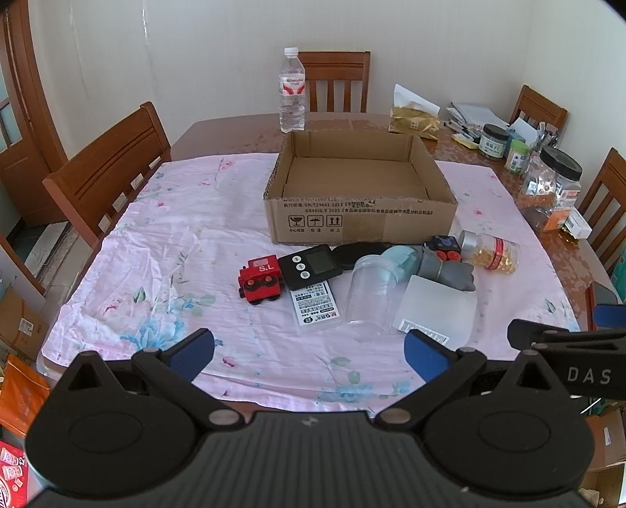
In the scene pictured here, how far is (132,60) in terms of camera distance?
106.9cm

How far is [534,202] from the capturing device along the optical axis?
42.3 centimetres

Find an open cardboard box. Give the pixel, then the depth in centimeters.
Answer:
(360, 219), 36.4 centimeters

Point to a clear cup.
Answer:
(370, 291)

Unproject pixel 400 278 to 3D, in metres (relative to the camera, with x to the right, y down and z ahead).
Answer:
(0.109, 0.019, 0.339)

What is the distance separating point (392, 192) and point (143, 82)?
5.065 ft

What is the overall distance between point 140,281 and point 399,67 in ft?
4.801

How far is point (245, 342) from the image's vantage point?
0.304 m

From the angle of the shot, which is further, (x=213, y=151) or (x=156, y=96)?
(x=156, y=96)

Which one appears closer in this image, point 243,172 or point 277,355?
point 277,355

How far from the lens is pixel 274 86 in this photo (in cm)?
127.2

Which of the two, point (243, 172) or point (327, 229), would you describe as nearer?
point (327, 229)

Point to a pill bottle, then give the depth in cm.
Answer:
[491,250], 33.7 cm

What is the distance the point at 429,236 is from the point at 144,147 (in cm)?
69.6

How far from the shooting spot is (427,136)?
0.653 meters

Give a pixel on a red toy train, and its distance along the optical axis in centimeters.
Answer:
[260, 279], 33.0 centimeters

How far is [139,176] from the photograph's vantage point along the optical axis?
63.6 centimetres

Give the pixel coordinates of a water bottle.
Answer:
[292, 96]

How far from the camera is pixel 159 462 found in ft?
0.133

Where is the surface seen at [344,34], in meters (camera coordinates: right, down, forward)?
(0.166, -1.082, 1.063)

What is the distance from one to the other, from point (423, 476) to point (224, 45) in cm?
158.5

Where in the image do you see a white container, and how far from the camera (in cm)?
(434, 309), 28.3 cm

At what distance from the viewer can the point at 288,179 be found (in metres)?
0.493
